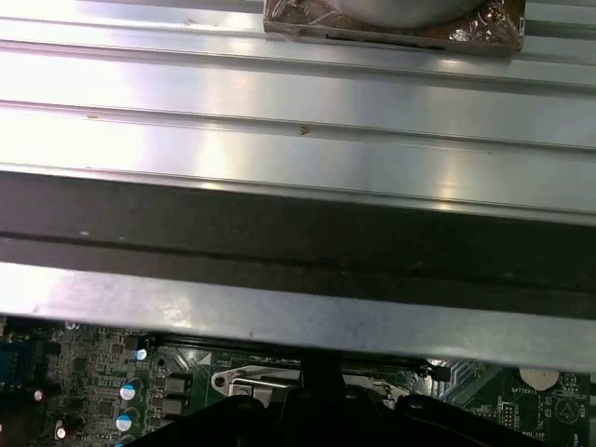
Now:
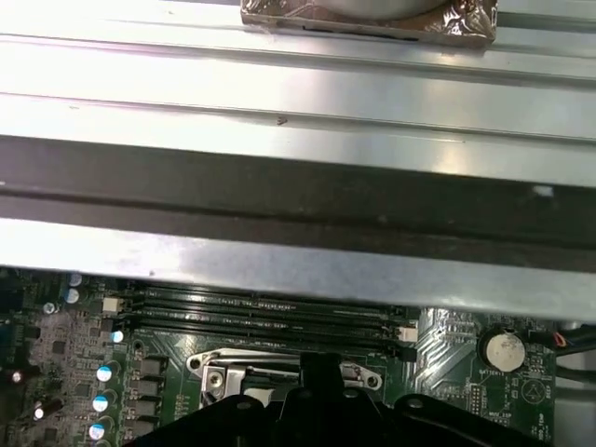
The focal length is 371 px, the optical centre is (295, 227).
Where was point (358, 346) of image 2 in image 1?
[388, 364]
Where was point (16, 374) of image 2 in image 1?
[37, 393]
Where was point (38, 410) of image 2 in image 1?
[60, 430]
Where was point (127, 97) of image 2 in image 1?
[146, 106]
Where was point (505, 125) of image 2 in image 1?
[532, 135]
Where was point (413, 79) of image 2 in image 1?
[439, 89]
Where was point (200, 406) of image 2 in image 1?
hidden
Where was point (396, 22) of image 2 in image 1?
[421, 31]
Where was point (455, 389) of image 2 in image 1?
[487, 408]
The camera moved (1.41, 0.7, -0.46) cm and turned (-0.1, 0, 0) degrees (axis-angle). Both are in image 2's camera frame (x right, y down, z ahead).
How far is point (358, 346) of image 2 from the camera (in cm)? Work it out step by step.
Same point in image 1: (388, 364)
Lens distortion: small
Corrected for the turn = (388, 364) rotated by (0.1, 0, 0) degrees = (388, 363)
Parallax in x = 388 - 358 = 30 px
Pixels from centre = 388 - 295 = 93 px
Depth = (focal length * move right - pixels from centre * move ahead) / parallax = (371 * 1.41 - 93 * (-0.46)) / 30 = (523.11 - (-42.78)) / 30 = 565.89 / 30 = 18.9 cm
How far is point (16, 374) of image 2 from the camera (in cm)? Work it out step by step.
Same point in image 1: (37, 393)
Lens distortion: small
Corrected for the turn = (37, 393) rotated by (0.1, 0, 0) degrees = (37, 392)
Parallax in x = 37 - 16 = 21 px
Pixels from centre = 37 - 295 = -258 px
Depth = (focal length * move right - pixels from centre * move ahead) / parallax = (371 * 1.41 - (-258) * (-0.46)) / 21 = (523.11 - 118.68) / 21 = 404.43 / 21 = 19.3 cm
